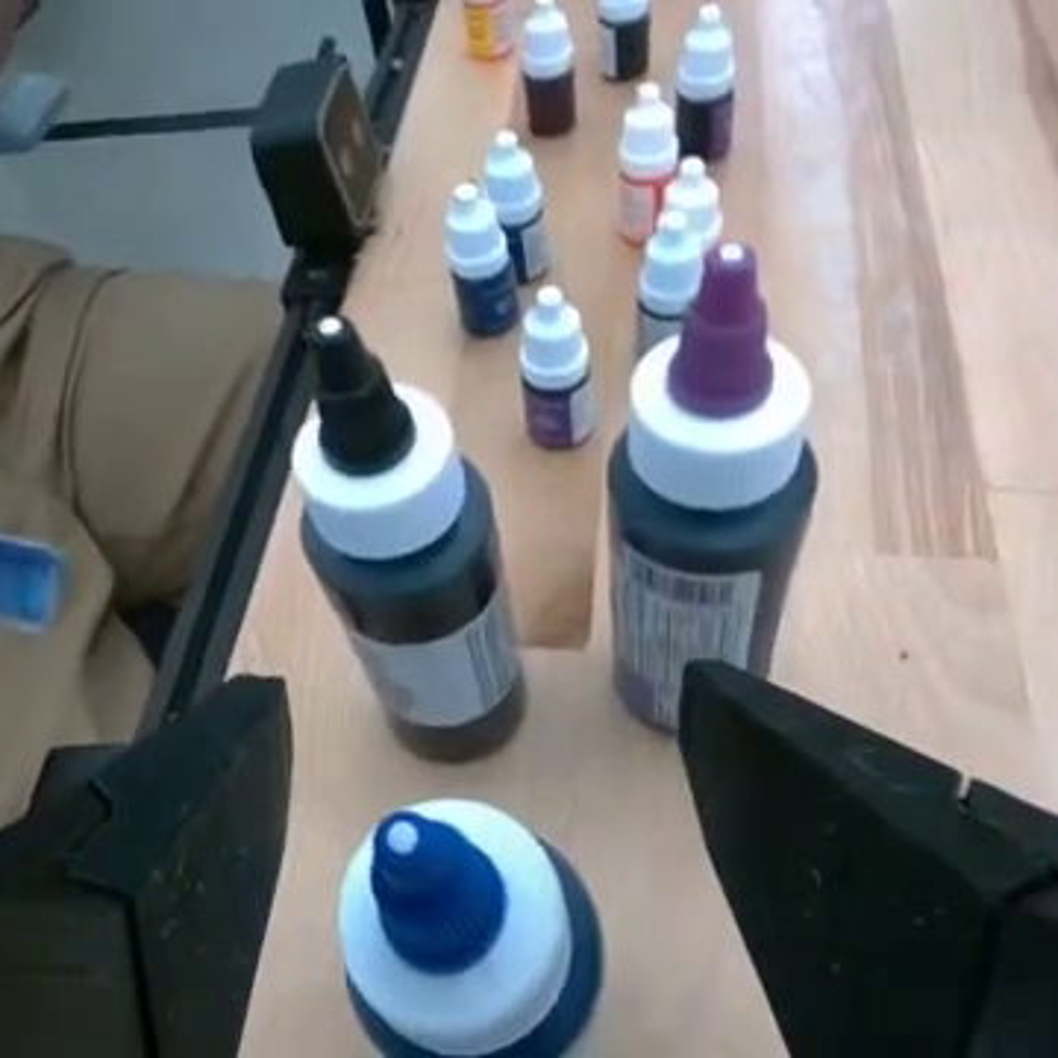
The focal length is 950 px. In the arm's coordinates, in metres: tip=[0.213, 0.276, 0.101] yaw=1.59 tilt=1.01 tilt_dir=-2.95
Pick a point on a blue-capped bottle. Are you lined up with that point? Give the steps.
Blue-capped bottle: at (468, 936)
Going straight down, the gripper lands at: (589, 928)
Gap right in the picture ≈ -0.005 m
Gap up in the picture ≈ -0.024 m
Picture right, in the arm's axes = (cos(yaw), sin(yaw)) = (cos(1.59), sin(1.59)) = (-0.019, 1.000)
Picture up, in the arm's axes = (-sin(yaw), cos(yaw)) = (-1.000, -0.019)
Move = gap right · picture right + gap up · picture up = -0.005 · (-0.019, 1.000) + (-0.024) · (-1.000, -0.019) = (0.024, -0.005) m
Target = tip + move = (0.213, 0.276) + (0.024, -0.005) = (0.237, 0.271) m
Length of the move = √(0.024² + (-0.005)²) = 0.025 m
Lined up (within 0.02 m)? 0.025 ≥ 0.02, so no
